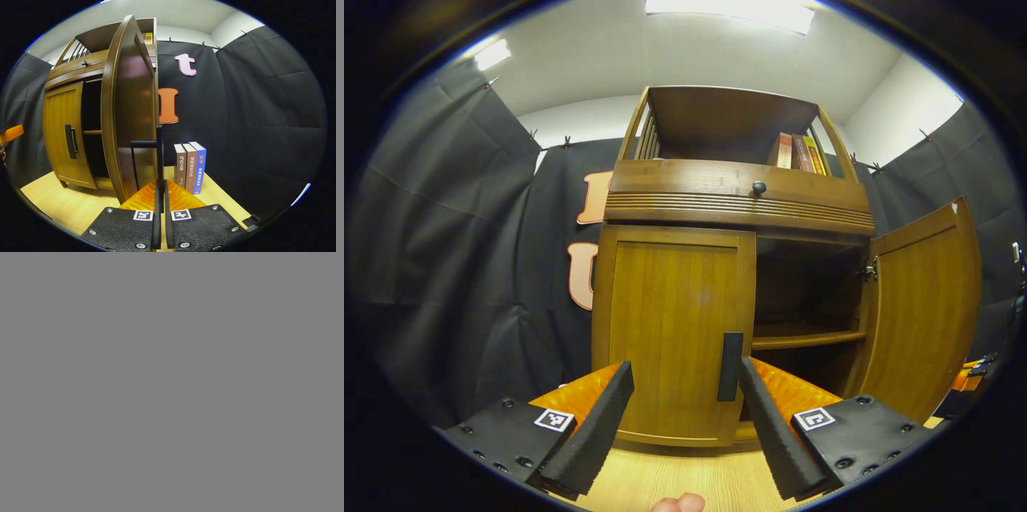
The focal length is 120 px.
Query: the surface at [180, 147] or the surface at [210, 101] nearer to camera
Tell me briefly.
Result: The surface at [180, 147], by the look of it.
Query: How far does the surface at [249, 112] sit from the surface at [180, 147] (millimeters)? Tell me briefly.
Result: Best guess: 746 mm.
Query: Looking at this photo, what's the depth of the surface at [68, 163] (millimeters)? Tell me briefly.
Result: It's 323 mm away.
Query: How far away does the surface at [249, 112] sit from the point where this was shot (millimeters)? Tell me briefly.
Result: About 788 mm.
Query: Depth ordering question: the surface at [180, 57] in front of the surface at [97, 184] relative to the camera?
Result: No
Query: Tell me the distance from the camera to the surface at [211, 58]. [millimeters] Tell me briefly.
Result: Looks like 894 mm.
